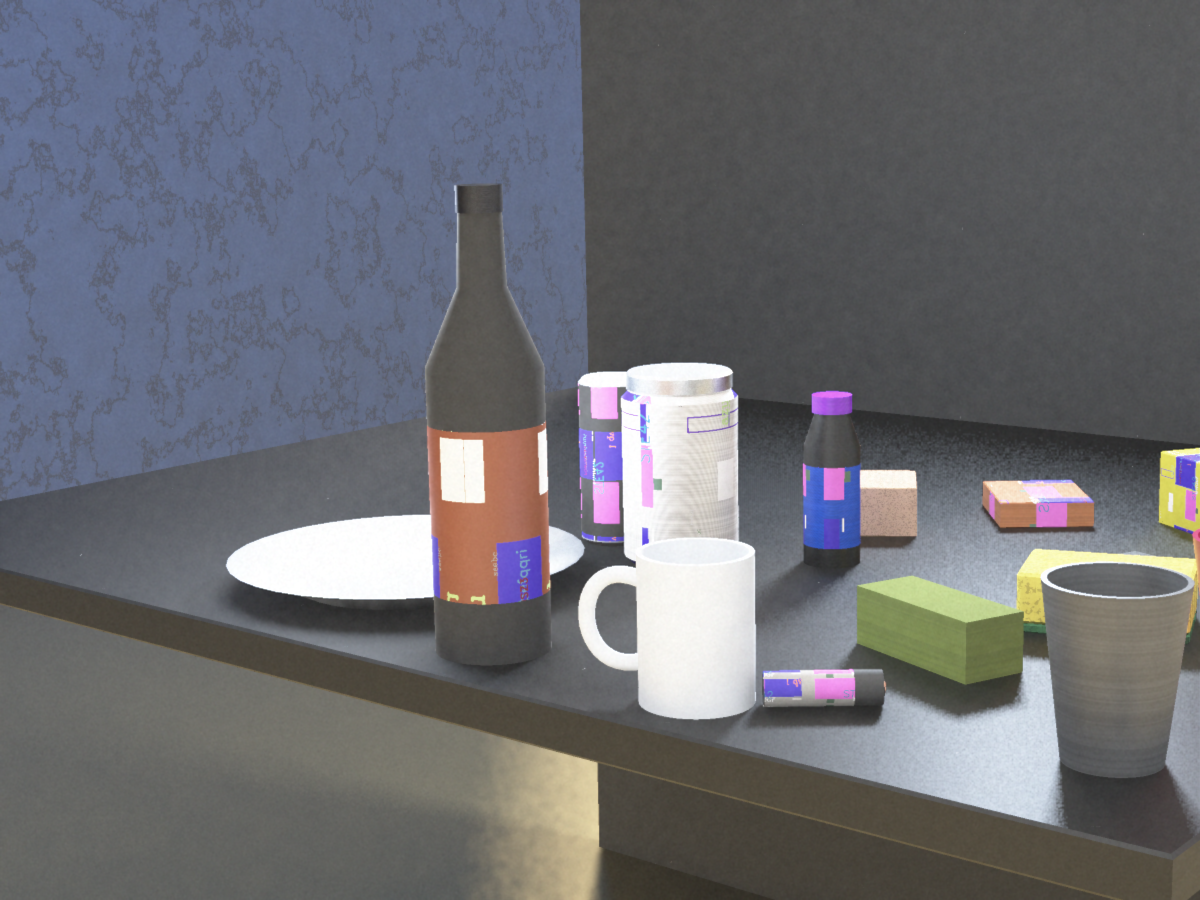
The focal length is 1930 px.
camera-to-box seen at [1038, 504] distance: 5.1 feet
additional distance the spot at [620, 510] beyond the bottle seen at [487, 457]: 1.1 feet
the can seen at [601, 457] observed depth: 5.0 feet
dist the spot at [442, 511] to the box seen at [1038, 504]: 1.9 feet
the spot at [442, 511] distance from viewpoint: 4.0 feet
